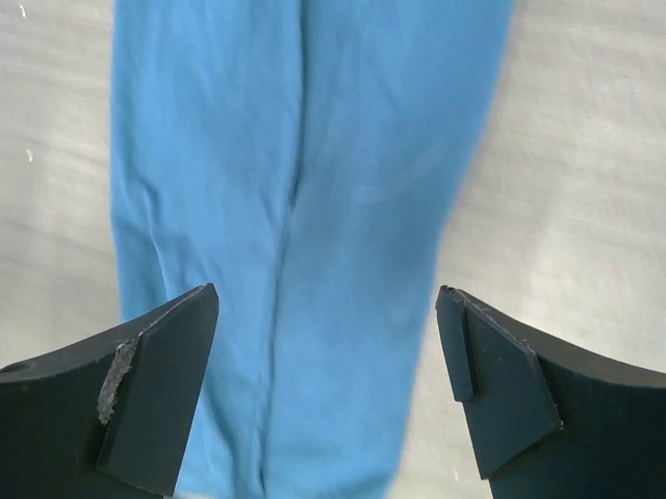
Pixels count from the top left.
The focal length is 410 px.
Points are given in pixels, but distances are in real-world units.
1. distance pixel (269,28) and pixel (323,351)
About 203 mm.
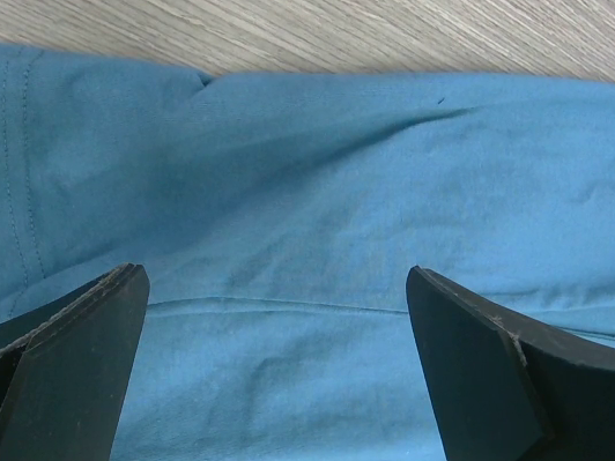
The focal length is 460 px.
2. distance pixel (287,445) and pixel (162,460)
About 58 mm.
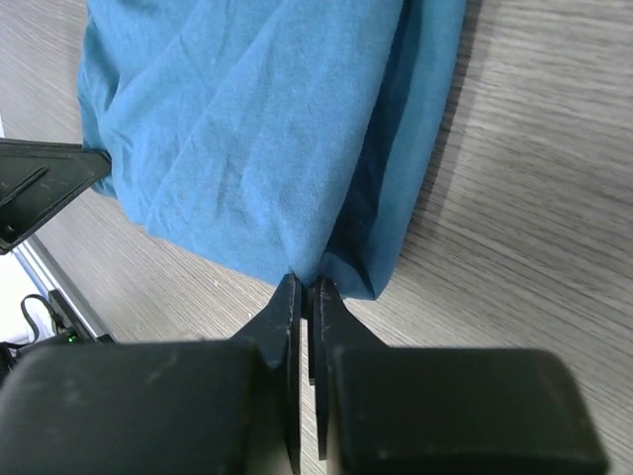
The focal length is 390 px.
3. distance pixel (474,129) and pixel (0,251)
About 278 mm.
